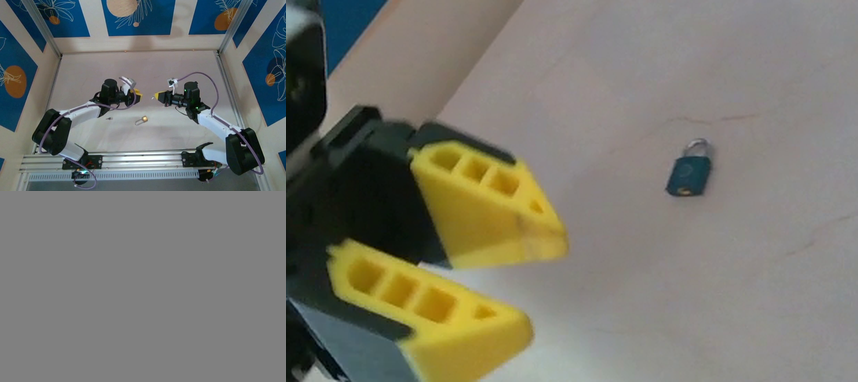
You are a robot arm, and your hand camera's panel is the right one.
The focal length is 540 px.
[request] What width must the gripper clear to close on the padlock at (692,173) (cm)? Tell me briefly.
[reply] Close to 2.5 centimetres.
